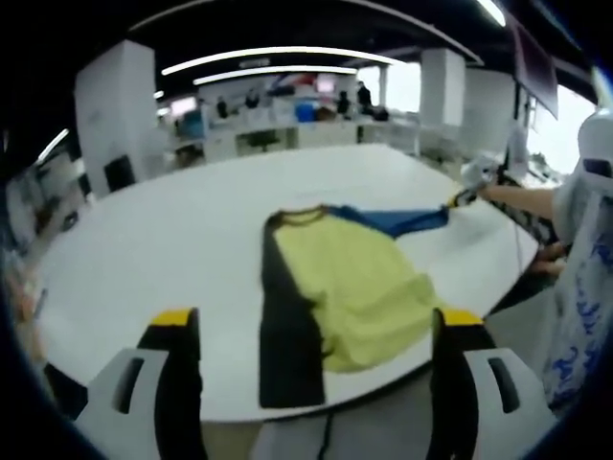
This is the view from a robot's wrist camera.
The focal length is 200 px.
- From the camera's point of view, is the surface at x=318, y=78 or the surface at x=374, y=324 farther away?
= surface at x=318, y=78
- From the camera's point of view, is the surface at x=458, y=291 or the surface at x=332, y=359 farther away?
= surface at x=458, y=291
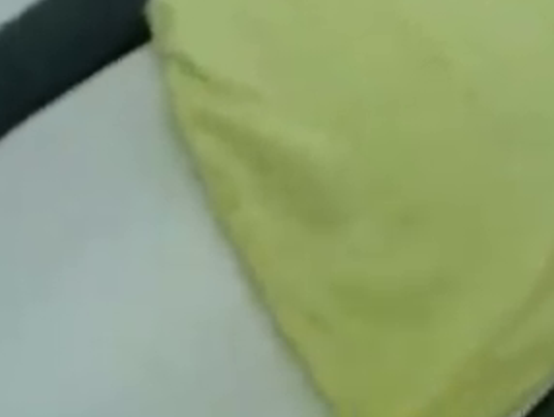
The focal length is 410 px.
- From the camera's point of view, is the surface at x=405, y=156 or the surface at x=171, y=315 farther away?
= surface at x=405, y=156
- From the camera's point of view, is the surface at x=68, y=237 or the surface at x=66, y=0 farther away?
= surface at x=66, y=0
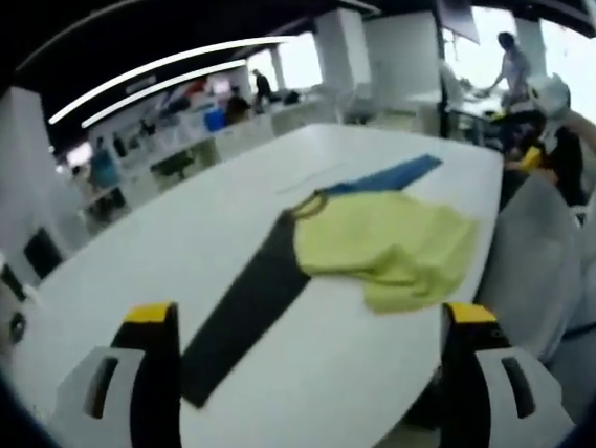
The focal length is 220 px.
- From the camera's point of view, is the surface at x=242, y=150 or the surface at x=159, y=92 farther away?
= surface at x=159, y=92
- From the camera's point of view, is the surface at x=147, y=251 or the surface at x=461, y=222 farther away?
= surface at x=147, y=251
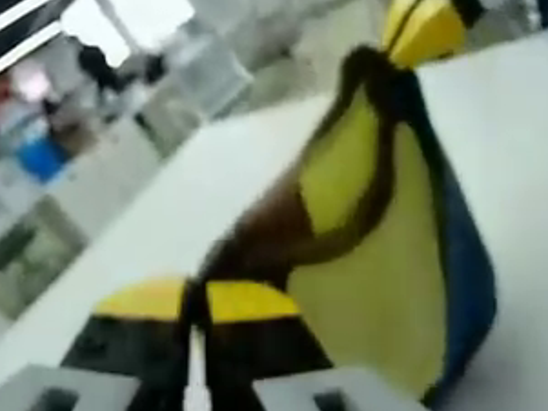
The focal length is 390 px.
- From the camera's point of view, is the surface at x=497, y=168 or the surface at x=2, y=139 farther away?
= surface at x=2, y=139
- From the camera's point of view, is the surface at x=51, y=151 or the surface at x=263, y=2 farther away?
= surface at x=263, y=2
